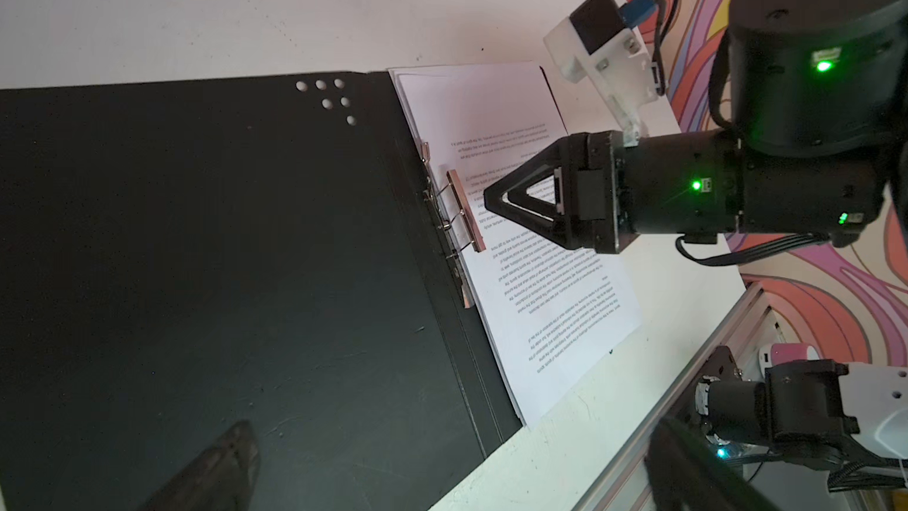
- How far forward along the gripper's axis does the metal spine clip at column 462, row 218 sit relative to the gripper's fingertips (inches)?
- 9.7in ahead.
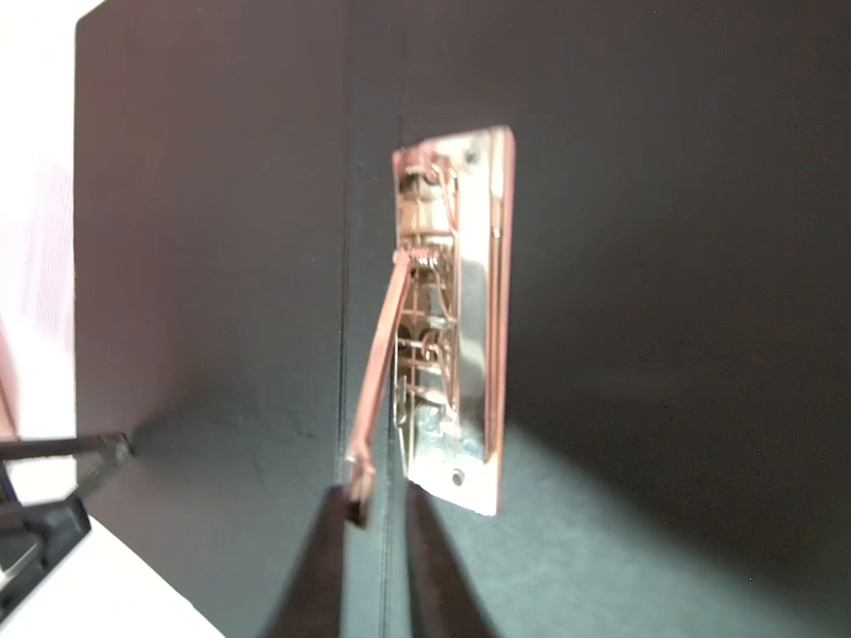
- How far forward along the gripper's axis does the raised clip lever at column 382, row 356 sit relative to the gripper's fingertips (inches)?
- 1.6in ahead.
